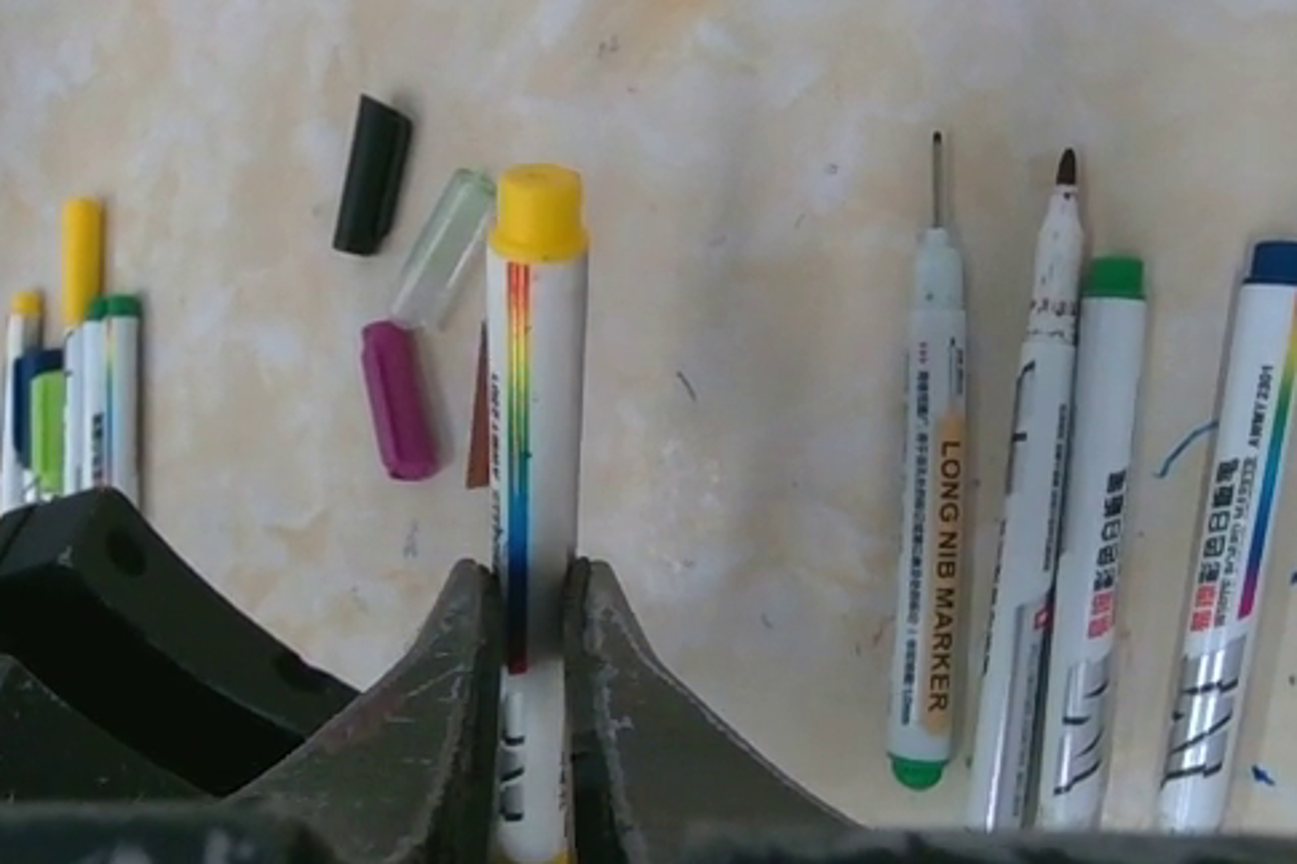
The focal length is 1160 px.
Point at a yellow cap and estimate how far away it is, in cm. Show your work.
Pixel: (81, 212)
Edge pixels: (82, 199), (82, 314)
Apparent size = 314 - 199 = 115 px
Real size ≈ 3.8 cm
Distance = focal length × real size / apparent size = 1160 × 3.8 / 115 = 38.3 cm
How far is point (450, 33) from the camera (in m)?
0.302
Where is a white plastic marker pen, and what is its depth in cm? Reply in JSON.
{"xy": [1279, 284], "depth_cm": 19.1}
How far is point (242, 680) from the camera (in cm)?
16.8
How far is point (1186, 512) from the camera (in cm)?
20.6
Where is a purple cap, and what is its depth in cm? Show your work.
Pixel: (389, 351)
Edge pixels: (381, 321), (414, 480)
Apparent size = √((414 - 381)² + (480 - 321)²) = 162 px
Real size ≈ 4.3 cm
Distance = focal length × real size / apparent size = 1160 × 4.3 / 162 = 30.8 cm
